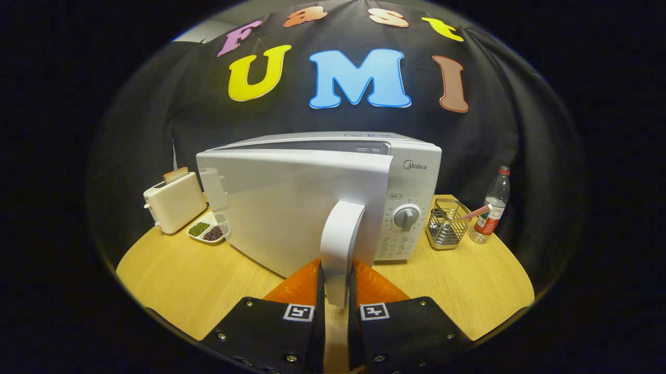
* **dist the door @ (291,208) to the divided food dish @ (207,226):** 43.1 centimetres
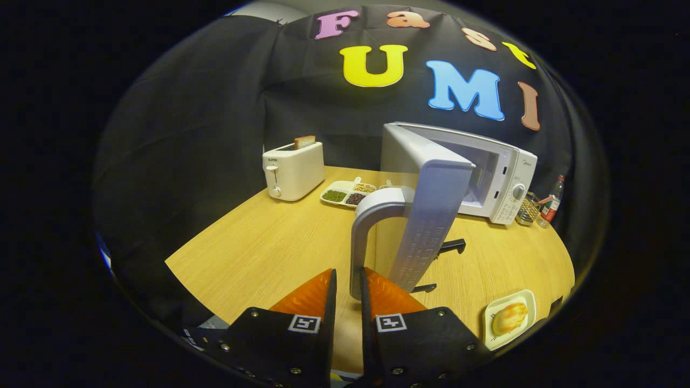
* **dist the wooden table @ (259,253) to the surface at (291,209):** 18.2 centimetres
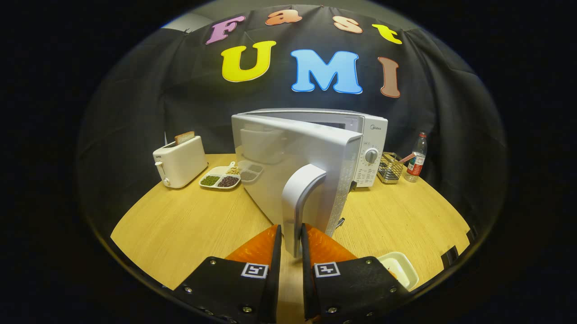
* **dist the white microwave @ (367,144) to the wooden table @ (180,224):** 54.9 centimetres
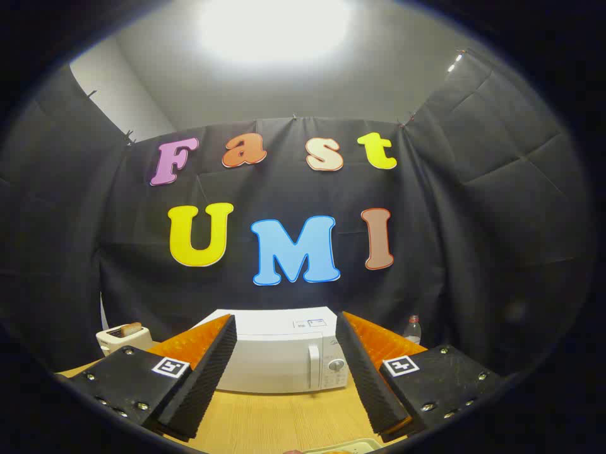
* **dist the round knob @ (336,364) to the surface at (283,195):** 75.0 centimetres
